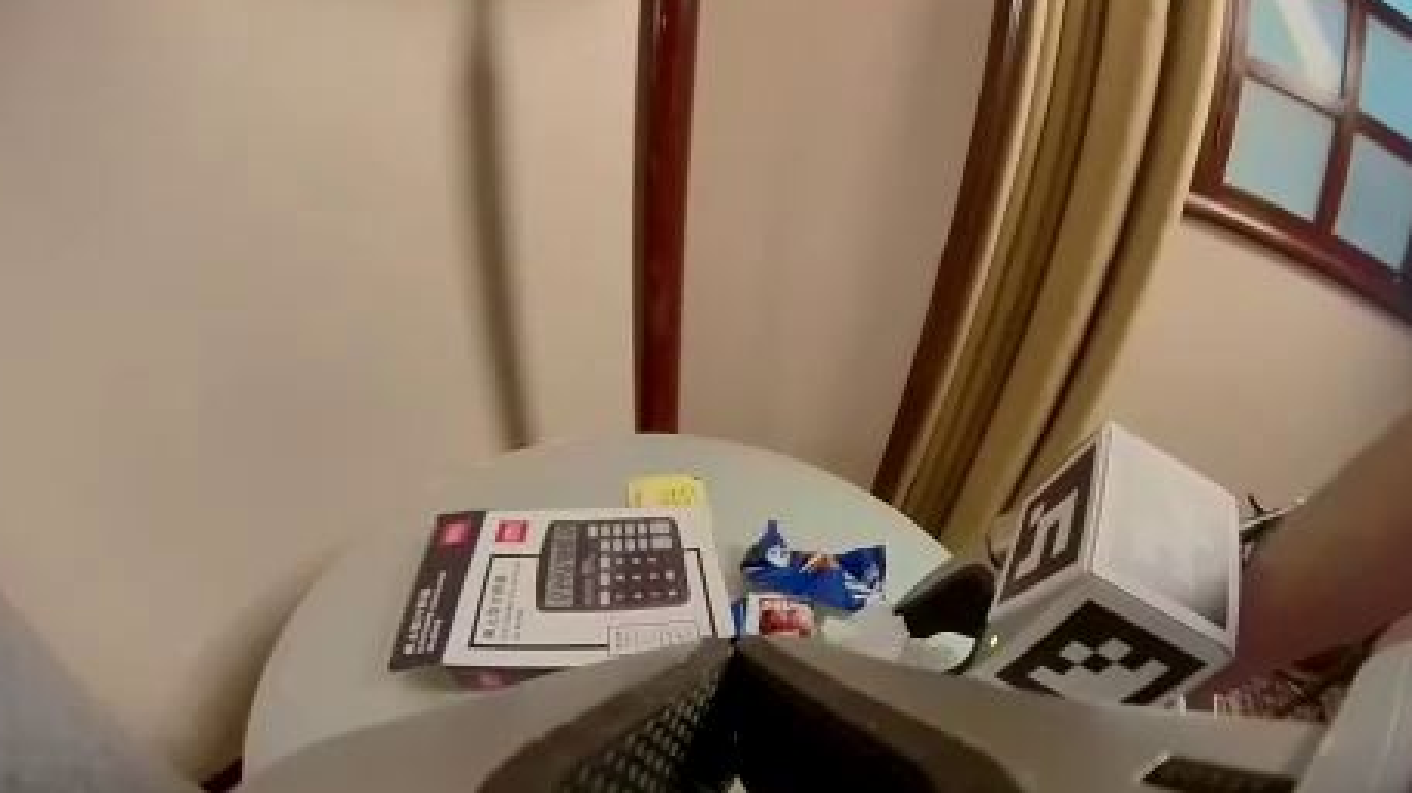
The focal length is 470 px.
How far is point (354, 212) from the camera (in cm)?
43.5
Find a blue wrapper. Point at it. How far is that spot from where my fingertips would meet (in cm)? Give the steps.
Where the fingertips would meet: pixel (765, 614), depth: about 11.0 cm
Blue wrapper: pixel (843, 583), depth: about 30.2 cm
Ahead = object depth - fingertip depth = 30.2 - 11.0 = 19.2 cm
Right of the fingertips: about 6.7 cm
Down from the fingertips: about 7.2 cm
Total distance = sqrt(ahead^2 + right^2 + down^2) = sqrt(19.2^2 + 6.7^2 + 7.2^2) = 21.6 cm
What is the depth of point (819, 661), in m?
0.09
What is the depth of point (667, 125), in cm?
44.6
